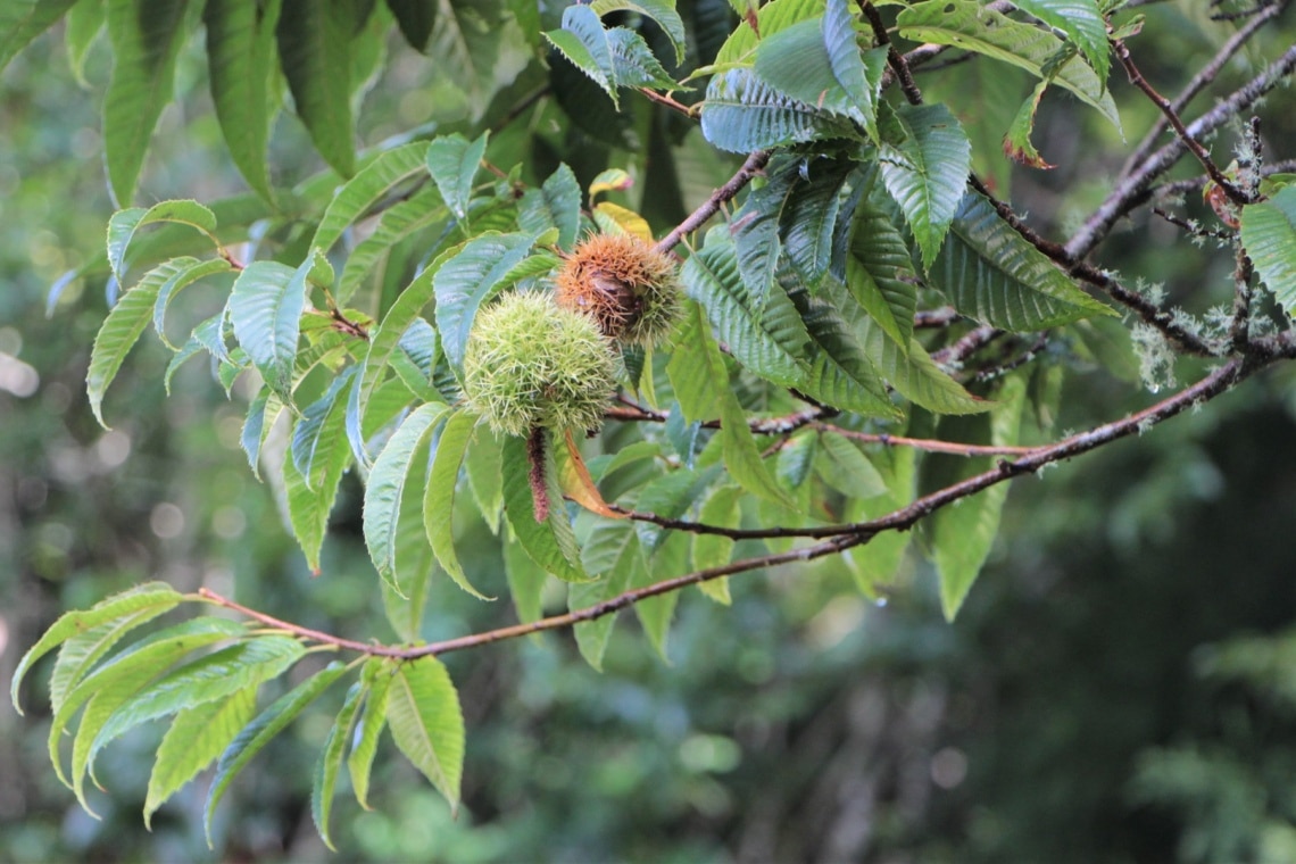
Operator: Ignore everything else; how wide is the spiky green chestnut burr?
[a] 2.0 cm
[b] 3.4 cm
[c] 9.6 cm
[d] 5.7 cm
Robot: d
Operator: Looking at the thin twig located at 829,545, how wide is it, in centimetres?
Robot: 0.8 cm.
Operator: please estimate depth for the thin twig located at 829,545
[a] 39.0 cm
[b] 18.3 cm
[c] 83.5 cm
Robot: c
